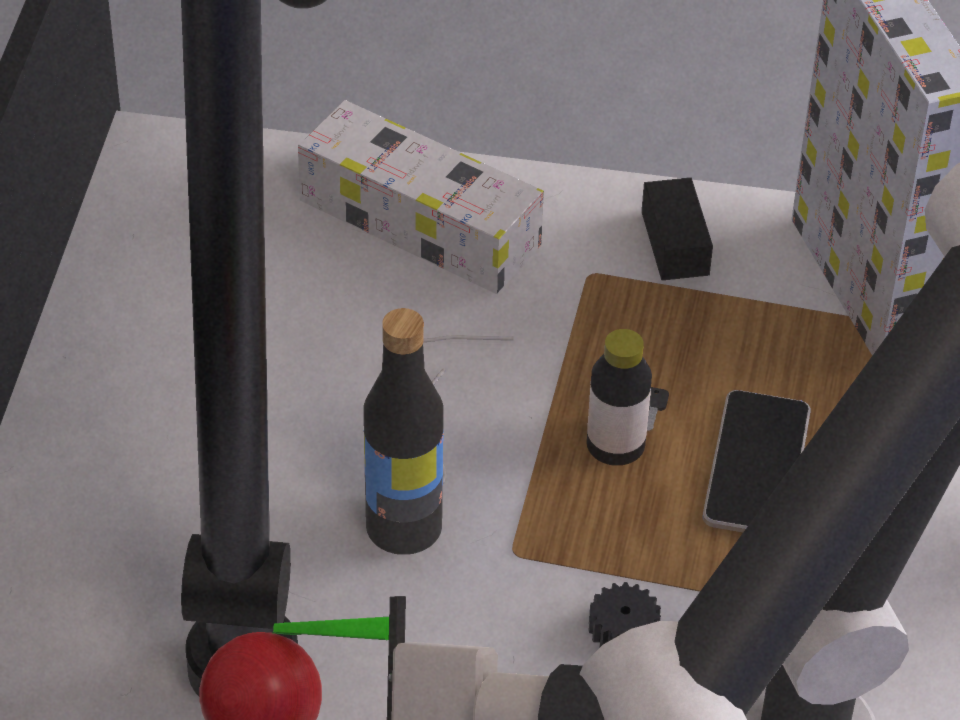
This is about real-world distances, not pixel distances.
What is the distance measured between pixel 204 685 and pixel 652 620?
46.0cm

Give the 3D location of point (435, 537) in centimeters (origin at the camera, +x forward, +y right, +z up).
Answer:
(209.5, -3.5, -13.8)

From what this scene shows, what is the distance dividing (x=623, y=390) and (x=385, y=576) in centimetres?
23.4

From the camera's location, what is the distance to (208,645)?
1983mm

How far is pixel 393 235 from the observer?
2.309 m

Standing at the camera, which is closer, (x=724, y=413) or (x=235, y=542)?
(x=235, y=542)

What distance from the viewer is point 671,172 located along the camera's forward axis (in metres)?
3.278

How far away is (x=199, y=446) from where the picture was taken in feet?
6.050

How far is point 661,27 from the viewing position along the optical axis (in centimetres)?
346.1

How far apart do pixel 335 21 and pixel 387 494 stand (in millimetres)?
1521

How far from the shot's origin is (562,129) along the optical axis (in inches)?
130.97

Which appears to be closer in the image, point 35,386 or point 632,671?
point 632,671

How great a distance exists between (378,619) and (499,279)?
2.195ft

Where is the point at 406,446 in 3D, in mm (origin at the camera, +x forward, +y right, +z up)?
(1995, -55, -64)

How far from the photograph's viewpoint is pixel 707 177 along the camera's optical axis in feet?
10.738

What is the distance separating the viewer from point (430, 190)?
2.269 metres

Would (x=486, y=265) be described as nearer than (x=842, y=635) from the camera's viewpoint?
No
